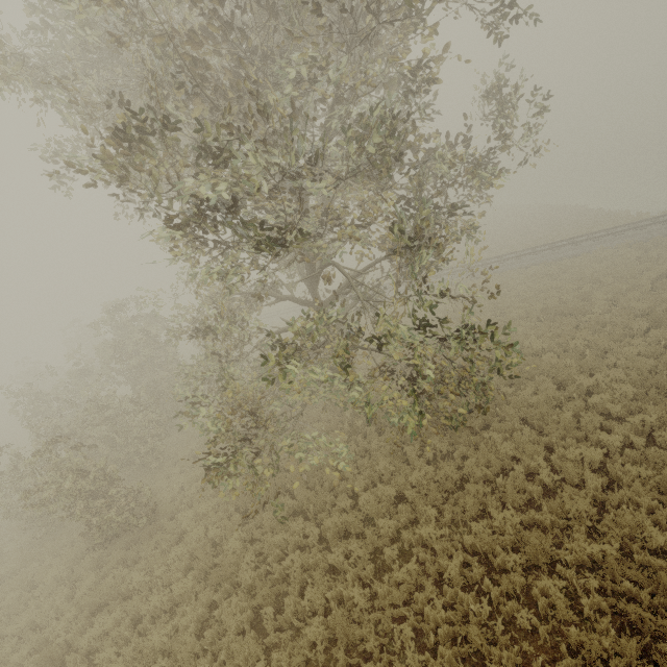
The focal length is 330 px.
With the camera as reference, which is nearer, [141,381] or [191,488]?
[191,488]

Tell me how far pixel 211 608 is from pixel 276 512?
123 inches

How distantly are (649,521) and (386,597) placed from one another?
5530 millimetres

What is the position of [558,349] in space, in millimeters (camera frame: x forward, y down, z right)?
(13492, 654, 9086)

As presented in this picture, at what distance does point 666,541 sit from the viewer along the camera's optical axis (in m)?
6.68

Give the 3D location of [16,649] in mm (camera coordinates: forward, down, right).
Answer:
(9312, 8832, -8861)

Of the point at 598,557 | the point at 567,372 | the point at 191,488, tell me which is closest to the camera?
the point at 598,557

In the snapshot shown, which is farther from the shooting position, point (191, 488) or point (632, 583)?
point (191, 488)

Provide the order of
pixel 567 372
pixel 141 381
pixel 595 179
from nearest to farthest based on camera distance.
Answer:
pixel 567 372 → pixel 141 381 → pixel 595 179

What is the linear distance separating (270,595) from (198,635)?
1.97 m

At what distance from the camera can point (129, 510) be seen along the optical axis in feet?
40.5

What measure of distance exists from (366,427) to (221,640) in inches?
287

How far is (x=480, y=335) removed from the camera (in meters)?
6.57

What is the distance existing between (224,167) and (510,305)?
18202 millimetres

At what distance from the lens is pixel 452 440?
35.7 ft

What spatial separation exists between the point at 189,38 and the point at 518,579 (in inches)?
456

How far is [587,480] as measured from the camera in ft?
27.2

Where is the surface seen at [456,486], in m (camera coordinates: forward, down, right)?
(9.52, 4.36, 3.53)

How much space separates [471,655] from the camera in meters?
6.09

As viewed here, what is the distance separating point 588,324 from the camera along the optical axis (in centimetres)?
1440

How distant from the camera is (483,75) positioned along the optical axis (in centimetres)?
929

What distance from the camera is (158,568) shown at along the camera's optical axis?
10078mm

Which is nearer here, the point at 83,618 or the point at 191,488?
the point at 83,618
